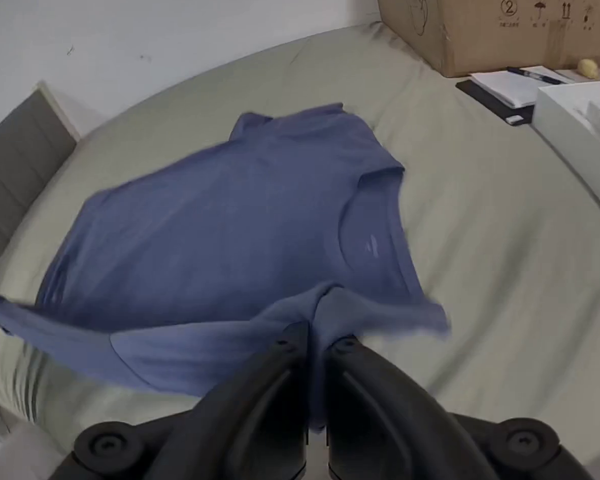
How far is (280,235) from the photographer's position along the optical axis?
1.074 ft

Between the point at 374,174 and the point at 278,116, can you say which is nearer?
the point at 374,174

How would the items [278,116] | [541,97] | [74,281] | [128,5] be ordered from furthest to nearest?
[128,5], [278,116], [74,281], [541,97]

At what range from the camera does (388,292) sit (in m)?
0.25

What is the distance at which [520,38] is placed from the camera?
1.170 feet

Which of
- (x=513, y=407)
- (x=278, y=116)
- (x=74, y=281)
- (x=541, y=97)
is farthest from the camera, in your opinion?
(x=278, y=116)

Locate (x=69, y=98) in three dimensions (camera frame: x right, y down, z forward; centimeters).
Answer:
(-113.7, -64.0, 99.1)

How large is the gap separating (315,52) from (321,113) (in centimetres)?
42.8

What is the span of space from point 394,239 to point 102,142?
1075mm

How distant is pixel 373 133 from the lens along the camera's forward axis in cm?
39.8

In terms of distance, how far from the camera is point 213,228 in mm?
367

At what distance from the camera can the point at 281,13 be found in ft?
2.68

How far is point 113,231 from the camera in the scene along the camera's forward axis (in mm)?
445

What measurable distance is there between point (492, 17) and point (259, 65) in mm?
672

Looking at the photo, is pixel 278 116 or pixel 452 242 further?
pixel 278 116

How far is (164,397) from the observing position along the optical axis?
0.827 feet

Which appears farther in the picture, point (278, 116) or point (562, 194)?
point (278, 116)

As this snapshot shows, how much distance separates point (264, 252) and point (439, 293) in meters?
0.19

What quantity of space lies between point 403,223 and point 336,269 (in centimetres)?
8.8

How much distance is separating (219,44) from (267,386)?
1.18 m

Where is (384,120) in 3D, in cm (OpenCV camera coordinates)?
(13.2, -18.5, 41.1)

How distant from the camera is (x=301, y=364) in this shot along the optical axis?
87mm

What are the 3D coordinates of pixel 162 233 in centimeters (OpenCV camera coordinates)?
(-20.1, -0.6, 39.5)
